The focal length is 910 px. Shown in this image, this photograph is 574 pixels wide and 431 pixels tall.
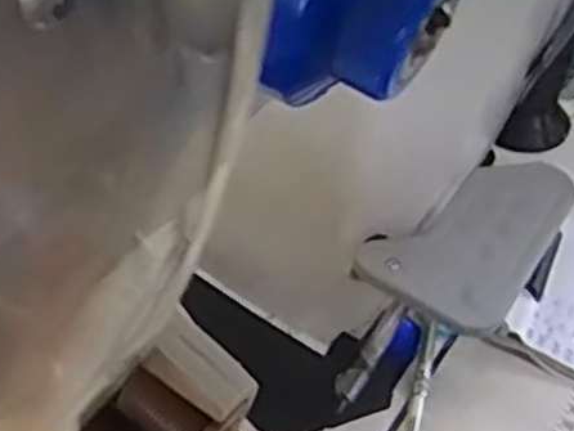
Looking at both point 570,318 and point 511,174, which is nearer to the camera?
point 511,174

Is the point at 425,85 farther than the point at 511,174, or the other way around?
the point at 425,85

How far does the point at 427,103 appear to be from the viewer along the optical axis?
0.536 m

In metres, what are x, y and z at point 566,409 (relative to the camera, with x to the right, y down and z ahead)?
(0.150, 0.104, 0.491)

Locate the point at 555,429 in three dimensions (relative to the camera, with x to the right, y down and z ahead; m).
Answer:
(0.142, 0.113, 0.483)

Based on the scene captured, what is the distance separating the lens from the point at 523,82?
19.56 inches

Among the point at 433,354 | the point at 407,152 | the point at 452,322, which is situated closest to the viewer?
the point at 452,322

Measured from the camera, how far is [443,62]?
515 mm

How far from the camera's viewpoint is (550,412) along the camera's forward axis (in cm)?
48.9

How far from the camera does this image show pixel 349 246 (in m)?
0.442

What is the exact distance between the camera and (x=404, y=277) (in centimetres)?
40.8

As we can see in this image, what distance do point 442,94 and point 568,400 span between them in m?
0.182

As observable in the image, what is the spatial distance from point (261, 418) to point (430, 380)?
0.311 ft

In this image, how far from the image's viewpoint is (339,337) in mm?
502

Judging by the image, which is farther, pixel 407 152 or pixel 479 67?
pixel 407 152

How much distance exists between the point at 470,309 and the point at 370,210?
68mm

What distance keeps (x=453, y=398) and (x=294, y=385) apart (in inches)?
3.38

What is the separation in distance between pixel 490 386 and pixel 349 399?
0.277 ft

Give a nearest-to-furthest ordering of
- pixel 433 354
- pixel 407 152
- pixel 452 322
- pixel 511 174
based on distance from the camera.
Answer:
pixel 452 322
pixel 511 174
pixel 433 354
pixel 407 152

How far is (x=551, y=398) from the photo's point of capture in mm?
496

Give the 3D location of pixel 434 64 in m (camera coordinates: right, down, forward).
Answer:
(0.080, -0.081, 0.514)

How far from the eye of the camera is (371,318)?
1.647 ft

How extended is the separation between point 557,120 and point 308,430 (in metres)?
0.328
